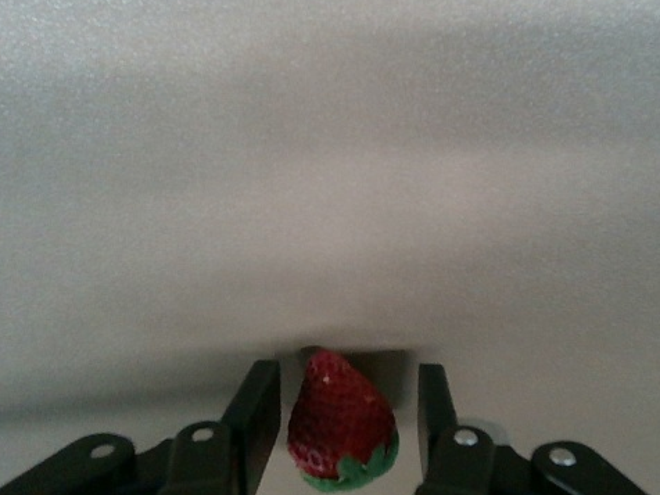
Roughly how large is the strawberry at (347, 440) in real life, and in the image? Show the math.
Real size ≈ 2.9 cm
Opposite edges: (300, 393), (380, 473)
Apparent size = sqrt((380 - 300)^2 + (473 - 393)^2) = 113 px
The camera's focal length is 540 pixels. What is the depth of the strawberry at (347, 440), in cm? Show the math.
Depth = focal length * real size / apparent size = 540 * 2.9 / 113 = 13.9 cm
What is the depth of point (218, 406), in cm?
16.1
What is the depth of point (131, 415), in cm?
16.0
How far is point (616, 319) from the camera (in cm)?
16.3
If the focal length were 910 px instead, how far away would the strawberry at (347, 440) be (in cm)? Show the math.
Depth = focal length * real size / apparent size = 910 * 2.9 / 113 = 23.4 cm
